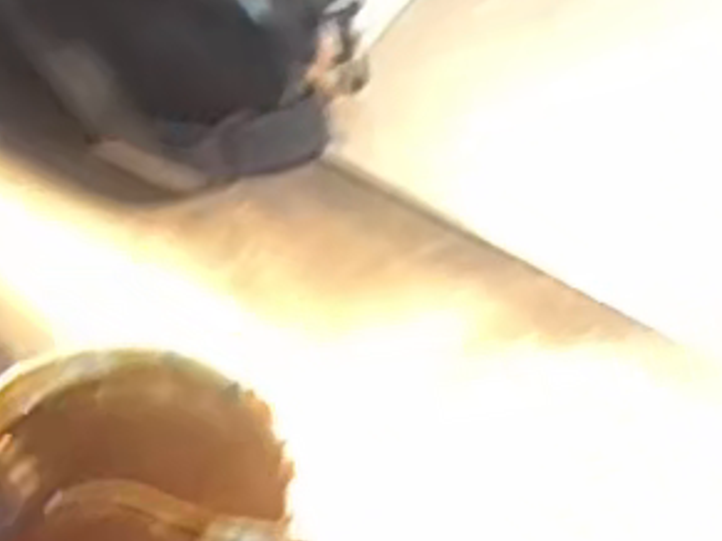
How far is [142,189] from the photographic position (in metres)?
0.90

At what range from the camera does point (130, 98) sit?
840 mm

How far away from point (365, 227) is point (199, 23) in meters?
0.15

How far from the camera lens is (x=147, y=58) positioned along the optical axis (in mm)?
834

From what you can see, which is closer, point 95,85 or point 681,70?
point 95,85

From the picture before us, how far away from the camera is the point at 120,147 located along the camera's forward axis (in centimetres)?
87.0

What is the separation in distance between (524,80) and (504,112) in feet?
0.09

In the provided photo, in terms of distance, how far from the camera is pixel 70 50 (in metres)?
0.82

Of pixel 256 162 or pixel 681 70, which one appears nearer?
pixel 256 162

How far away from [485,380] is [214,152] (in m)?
0.23

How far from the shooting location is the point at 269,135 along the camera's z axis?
2.844 feet

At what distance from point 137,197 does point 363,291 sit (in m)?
0.15

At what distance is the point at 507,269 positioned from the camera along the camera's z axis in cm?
85.0

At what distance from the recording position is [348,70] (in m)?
0.85

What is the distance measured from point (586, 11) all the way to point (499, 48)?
6.9cm

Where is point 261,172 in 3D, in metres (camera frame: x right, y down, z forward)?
(-0.060, -0.060, 0.883)

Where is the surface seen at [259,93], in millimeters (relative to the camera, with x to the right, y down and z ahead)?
(-59, -103, 846)

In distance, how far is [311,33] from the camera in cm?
84.5

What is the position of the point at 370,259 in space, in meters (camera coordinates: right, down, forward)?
(0.006, -0.007, 0.877)

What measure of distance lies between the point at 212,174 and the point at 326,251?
0.293 feet

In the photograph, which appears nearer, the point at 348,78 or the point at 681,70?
the point at 348,78
